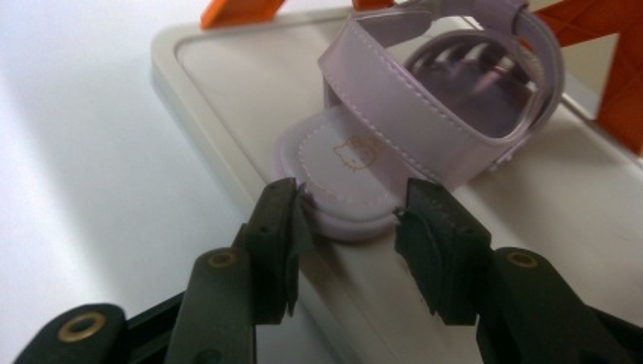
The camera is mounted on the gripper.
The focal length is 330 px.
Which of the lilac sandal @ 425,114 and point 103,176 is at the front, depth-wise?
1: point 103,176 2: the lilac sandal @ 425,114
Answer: 2
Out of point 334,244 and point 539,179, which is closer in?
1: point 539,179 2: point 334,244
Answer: 2
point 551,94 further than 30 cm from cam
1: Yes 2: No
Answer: 2
